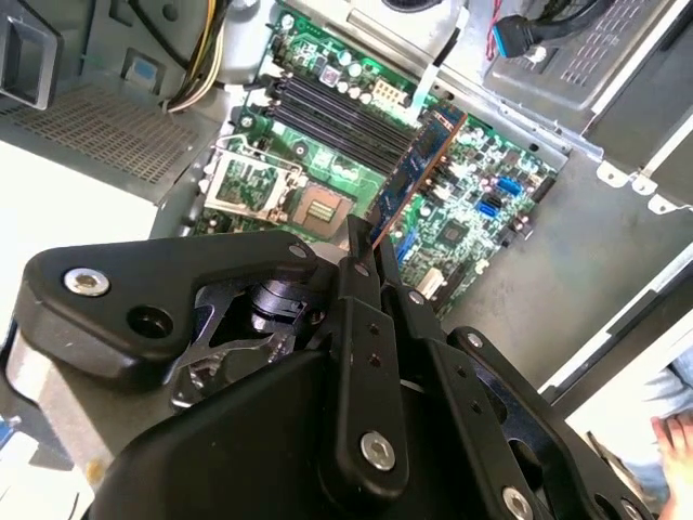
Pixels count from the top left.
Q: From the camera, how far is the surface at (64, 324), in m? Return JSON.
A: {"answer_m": 0.063}
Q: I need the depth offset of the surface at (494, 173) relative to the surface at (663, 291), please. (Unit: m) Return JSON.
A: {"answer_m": 0.123}
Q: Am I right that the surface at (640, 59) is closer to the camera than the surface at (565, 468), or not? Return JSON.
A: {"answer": false}
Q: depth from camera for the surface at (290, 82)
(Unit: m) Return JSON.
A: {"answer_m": 0.294}
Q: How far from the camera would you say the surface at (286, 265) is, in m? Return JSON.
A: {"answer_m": 0.104}
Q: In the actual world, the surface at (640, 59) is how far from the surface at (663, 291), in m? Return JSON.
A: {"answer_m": 0.116}
